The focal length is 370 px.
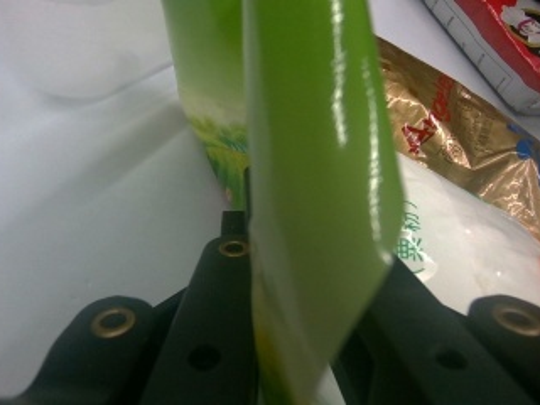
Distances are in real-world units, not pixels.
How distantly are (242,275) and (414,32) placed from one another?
26.5 centimetres

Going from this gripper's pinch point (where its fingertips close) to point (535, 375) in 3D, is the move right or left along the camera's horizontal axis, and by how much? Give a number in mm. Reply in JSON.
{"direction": "right", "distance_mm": 32}

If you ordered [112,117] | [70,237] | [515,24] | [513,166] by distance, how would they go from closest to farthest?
1. [70,237]
2. [112,117]
3. [513,166]
4. [515,24]

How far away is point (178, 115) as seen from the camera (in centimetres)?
15.8

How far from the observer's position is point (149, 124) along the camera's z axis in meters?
0.15

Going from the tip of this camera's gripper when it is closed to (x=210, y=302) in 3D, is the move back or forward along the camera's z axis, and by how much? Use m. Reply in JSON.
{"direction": "back", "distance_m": 0.050}

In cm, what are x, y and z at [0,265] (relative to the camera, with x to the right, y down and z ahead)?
(-8.2, 1.9, 10.6)

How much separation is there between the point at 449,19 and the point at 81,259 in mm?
292

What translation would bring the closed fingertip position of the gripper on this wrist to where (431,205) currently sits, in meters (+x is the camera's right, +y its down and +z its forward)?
(0.045, -0.006, 0.002)

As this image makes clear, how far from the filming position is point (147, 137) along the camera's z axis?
147 millimetres

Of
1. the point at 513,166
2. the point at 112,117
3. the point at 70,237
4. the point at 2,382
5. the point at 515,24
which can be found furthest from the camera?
the point at 515,24

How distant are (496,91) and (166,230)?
252 millimetres

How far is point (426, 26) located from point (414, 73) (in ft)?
0.41

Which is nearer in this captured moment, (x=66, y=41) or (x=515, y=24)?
(x=66, y=41)

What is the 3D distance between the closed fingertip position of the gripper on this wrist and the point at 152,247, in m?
0.05

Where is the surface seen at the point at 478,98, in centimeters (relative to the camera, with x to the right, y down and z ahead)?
(10.8, -5.4, 19.4)

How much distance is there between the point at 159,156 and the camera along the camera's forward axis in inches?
5.71

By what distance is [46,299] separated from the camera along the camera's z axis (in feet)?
0.35

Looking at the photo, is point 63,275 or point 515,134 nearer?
point 63,275

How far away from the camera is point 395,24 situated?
0.27 meters

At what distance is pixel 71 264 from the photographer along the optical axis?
11.4 cm

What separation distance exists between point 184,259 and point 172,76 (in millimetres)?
90

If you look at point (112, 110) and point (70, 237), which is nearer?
point (70, 237)

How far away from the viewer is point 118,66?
0.16m

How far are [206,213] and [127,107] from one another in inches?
2.30

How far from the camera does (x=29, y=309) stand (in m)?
0.10

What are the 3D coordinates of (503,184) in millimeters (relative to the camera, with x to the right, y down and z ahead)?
(103, -8, 165)
